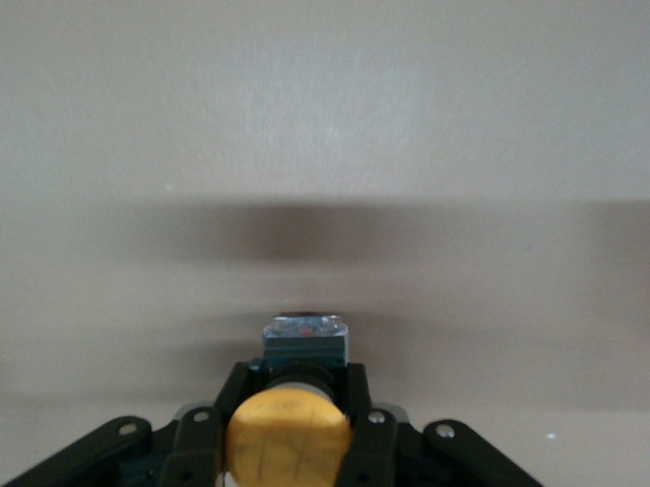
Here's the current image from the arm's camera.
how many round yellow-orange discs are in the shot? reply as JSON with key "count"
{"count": 1}
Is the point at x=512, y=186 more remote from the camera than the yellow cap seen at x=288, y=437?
Yes
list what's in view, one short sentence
A black gripper mechanism with silver screws, a round yellow-orange object, a dark block with a clear shiny top, and a plain pale surface with blurry shadows.
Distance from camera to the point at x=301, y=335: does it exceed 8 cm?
Yes
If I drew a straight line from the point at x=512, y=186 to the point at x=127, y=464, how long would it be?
About 18.8 cm
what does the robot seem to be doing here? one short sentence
It's not clear, but the gripper seems to be held over or near a plain pale surface, maybe holding the round yellow-orange object between its jaws.
